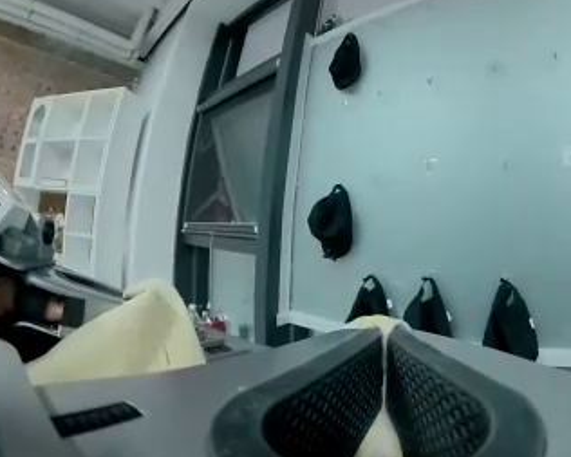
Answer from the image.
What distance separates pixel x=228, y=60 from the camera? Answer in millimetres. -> 1850 mm
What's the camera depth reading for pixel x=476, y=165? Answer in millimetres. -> 588 mm
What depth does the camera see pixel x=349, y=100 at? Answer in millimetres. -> 946 mm
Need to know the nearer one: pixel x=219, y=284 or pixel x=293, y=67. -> pixel x=293, y=67
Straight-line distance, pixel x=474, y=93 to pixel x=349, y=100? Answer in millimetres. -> 475 mm
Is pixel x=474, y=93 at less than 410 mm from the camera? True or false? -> false
